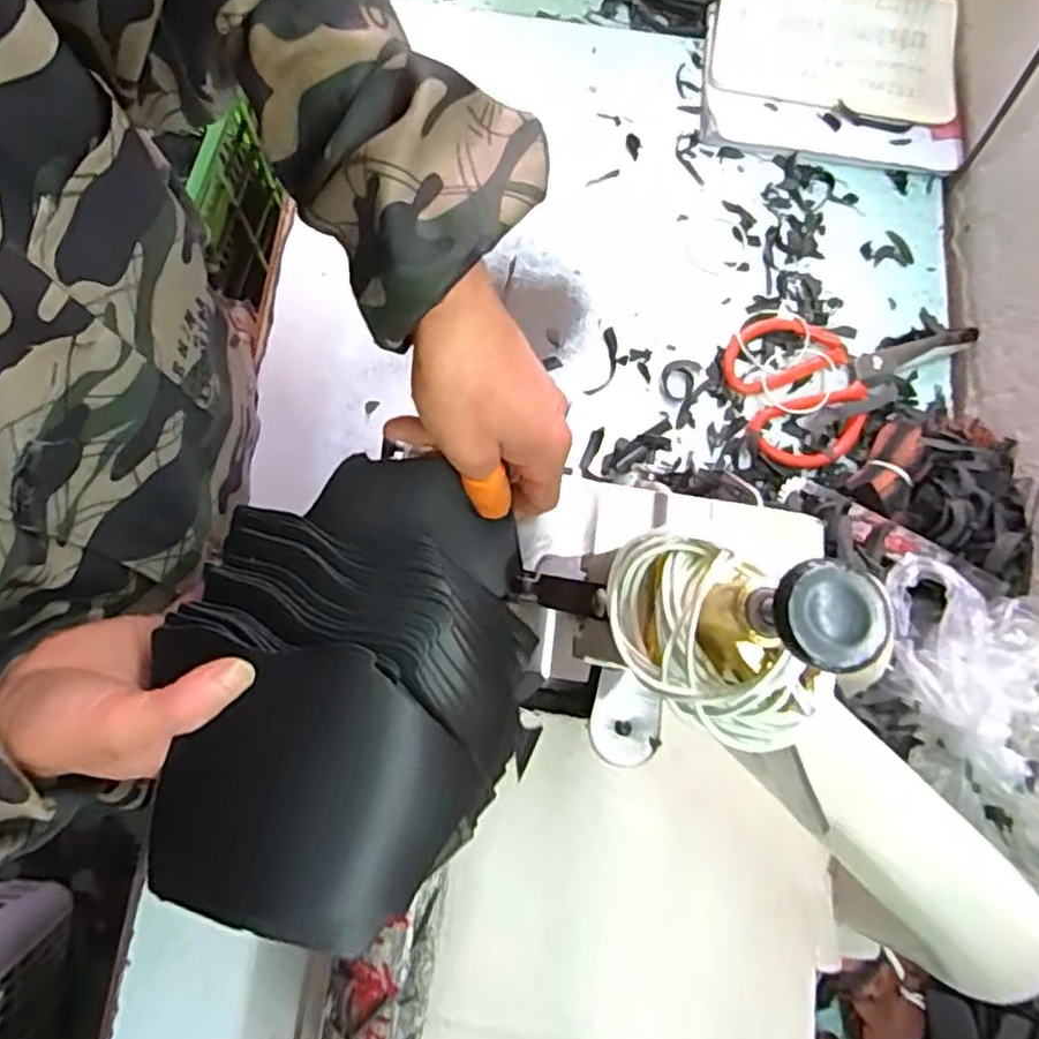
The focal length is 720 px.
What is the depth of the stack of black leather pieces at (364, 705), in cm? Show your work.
Opposite edges: (348, 457), (345, 957)
Physical span across the view: about 22.7 cm
Apparent span = sqrt((348 - 345)^2 + (957 - 457)^2) = 500 px
Depth = focal length * physical span / apparent span = 720 * 22.7 / 500 = 32.7 cm
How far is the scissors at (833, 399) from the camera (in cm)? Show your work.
Opposite edges: (733, 334), (964, 349)
Physical span across the view: about 17.8 cm
Apparent span = sqrt((964 - 733)^2 + (349 - 334)^2) = 231 px
Depth = focal length * physical span / apparent span = 720 * 17.8 / 231 = 55.5 cm
